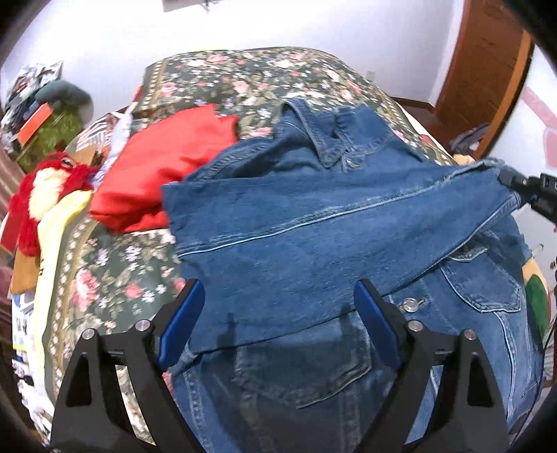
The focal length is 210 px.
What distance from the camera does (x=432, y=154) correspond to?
324mm

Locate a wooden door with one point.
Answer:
[484,70]

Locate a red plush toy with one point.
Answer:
(45,195)

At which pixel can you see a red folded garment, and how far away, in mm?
(164,174), 244 mm

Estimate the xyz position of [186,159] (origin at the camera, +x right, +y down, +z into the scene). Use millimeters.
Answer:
(-122, -87, 257)

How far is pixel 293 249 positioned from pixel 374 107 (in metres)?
0.493

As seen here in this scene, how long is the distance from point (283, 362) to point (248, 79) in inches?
23.43

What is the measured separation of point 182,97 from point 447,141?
1.889 meters

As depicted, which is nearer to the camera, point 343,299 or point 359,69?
point 343,299

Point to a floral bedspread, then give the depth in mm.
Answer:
(104, 272), 209 mm

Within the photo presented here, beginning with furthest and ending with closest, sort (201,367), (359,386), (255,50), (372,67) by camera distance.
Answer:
1. (372,67)
2. (255,50)
3. (201,367)
4. (359,386)

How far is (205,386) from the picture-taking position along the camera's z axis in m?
0.125

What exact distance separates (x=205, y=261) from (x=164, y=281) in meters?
0.071

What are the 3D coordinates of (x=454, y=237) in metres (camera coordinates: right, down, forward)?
(0.204, 0.015, 0.184)

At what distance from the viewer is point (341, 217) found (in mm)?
214

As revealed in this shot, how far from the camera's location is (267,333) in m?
0.156

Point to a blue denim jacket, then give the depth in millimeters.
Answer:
[313,216], 218 millimeters

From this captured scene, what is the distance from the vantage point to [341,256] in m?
0.180

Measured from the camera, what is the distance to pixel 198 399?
0.113 meters

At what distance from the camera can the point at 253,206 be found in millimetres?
236

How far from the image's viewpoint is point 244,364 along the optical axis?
0.465ft

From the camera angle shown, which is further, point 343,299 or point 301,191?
point 301,191
